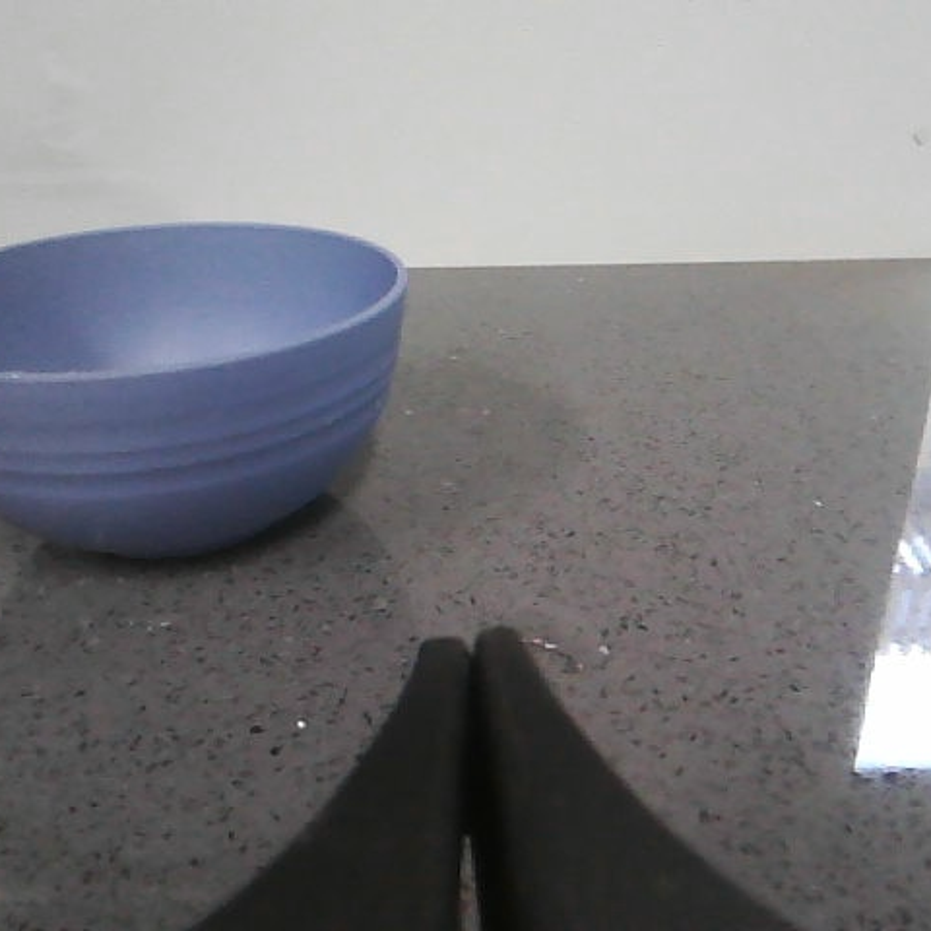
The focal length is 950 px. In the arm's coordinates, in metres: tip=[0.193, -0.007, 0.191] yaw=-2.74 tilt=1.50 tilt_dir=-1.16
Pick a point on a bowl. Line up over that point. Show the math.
Bowl: at (142, 388)
Spot straight below the gripper: below the image
Offset right in the image ≈ -0.074 m
Offset up in the image ≈ 0.107 m
Image right, in the arm's axes = (cos(yaw), sin(yaw)) = (cos(-2.74), sin(-2.74)) = (-0.920, -0.391)
Image up, in the arm's axes = (-sin(yaw), cos(yaw)) = (0.391, -0.920)
Move = offset right × image right + offset up × image up = -0.074 × (-0.920, -0.391) + 0.107 × (0.391, -0.920) = (0.110, -0.070) m
Goal = tip + move = (0.193, -0.007) + (0.110, -0.070) = (0.303, -0.077) m
Length of the move = √(0.110² + (-0.070)²) = 0.130 m
Lined up already (within 0.02 m)? 0.130 ≥ 0.02, so no
